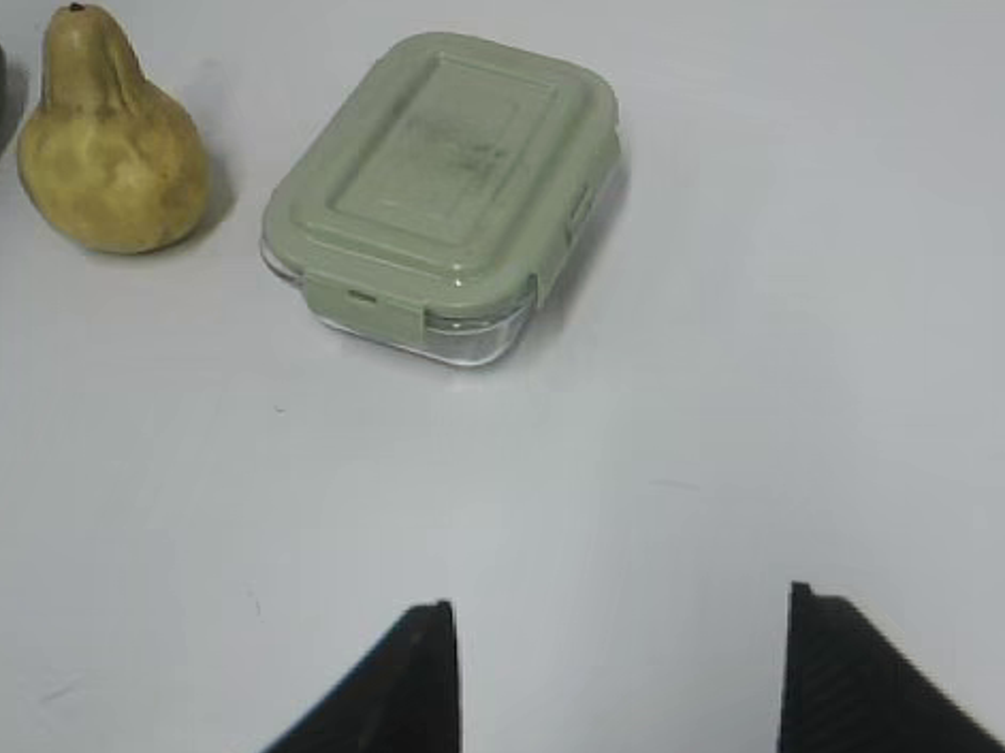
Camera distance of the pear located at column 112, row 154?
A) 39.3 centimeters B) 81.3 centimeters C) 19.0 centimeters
A)
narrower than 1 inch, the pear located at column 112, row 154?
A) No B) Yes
A)
